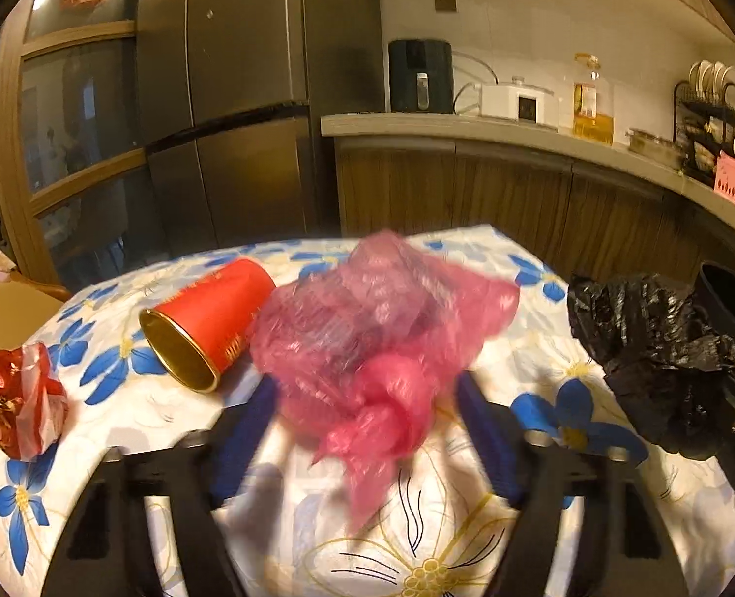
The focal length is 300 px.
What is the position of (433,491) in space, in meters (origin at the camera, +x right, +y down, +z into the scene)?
(0.030, 0.087, 0.115)

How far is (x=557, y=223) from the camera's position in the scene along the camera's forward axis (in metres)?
0.634

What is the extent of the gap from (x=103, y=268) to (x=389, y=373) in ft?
4.168

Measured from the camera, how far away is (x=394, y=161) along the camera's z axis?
2.335 feet

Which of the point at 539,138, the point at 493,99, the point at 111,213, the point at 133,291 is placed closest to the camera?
the point at 133,291

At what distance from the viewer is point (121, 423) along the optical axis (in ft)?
0.446

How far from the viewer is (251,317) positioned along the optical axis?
0.601 feet

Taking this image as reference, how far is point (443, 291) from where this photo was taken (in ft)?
0.395

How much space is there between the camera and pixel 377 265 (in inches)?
5.05

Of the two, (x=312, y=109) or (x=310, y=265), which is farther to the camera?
(x=312, y=109)

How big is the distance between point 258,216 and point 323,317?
0.756m

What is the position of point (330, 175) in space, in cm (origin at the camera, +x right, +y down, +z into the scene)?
(-10.1, -33.6, 78.1)

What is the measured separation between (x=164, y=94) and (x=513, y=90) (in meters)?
1.081

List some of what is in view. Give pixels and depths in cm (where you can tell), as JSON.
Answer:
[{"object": "flowered bench", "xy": [465, 561]}, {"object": "red cup", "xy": [209, 320], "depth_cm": 15.3}, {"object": "red wrapper", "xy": [16, 403]}, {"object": "pink bag", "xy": [367, 334], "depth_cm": 12.1}]

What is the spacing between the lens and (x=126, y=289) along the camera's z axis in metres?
0.297

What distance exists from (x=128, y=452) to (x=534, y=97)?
3.535 ft

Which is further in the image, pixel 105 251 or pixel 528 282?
pixel 105 251

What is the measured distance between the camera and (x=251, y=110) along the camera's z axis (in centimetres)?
61.3
